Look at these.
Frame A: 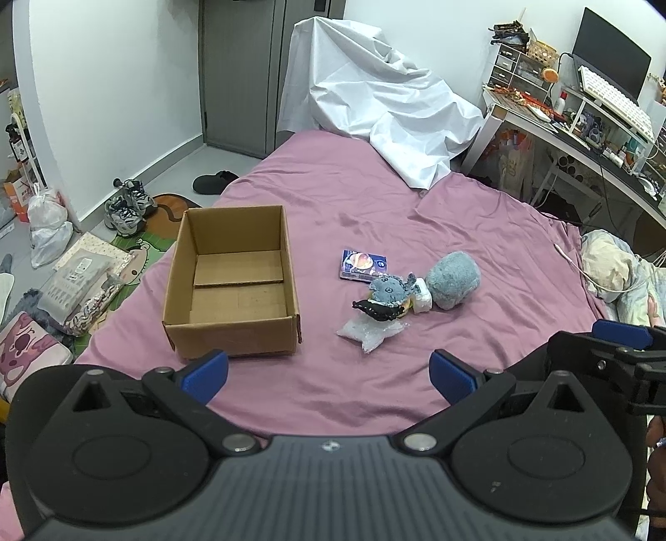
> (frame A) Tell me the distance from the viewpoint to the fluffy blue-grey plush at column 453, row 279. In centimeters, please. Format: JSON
{"value_cm": 39.5}
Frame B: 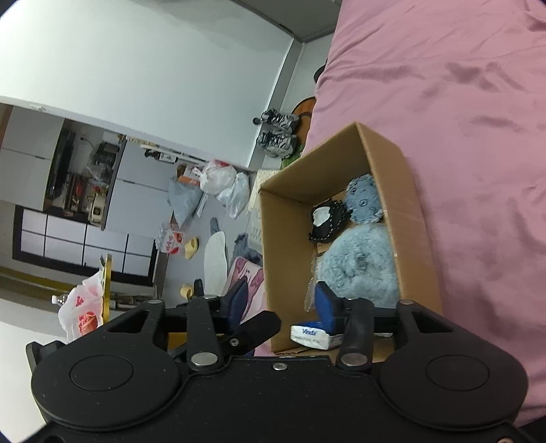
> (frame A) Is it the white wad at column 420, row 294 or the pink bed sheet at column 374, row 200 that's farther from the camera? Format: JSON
{"value": "pink bed sheet"}
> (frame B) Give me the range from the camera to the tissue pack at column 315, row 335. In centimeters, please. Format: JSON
{"value_cm": 21.4}
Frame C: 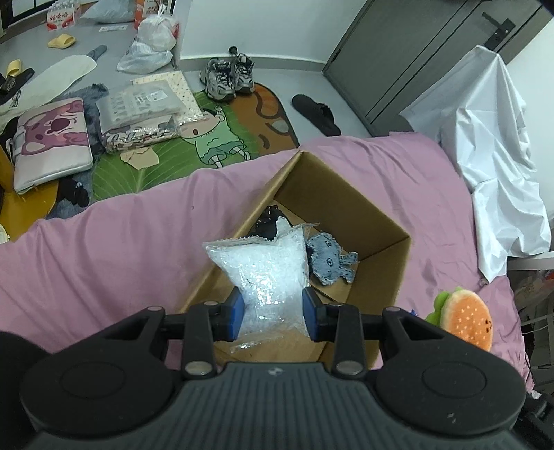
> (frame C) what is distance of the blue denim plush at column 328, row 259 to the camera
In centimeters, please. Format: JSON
{"value_cm": 27.3}
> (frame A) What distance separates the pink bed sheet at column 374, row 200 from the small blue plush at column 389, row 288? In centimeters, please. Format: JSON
{"value_cm": 26.5}
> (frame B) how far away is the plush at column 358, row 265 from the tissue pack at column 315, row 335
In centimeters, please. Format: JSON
{"value_cm": 8.1}
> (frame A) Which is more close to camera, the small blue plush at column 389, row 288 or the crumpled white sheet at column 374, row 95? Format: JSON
{"value": "small blue plush"}
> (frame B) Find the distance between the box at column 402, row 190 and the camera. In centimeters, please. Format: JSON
{"value_cm": 19.3}
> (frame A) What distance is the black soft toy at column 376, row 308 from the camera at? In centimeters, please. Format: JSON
{"value_cm": 35.7}
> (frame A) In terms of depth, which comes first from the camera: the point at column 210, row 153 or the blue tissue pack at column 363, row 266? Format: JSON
{"value": "blue tissue pack at column 363, row 266"}
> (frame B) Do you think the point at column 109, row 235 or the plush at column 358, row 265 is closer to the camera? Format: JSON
{"value": "plush at column 358, row 265"}
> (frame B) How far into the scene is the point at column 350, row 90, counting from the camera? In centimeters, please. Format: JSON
{"value_cm": 31.8}
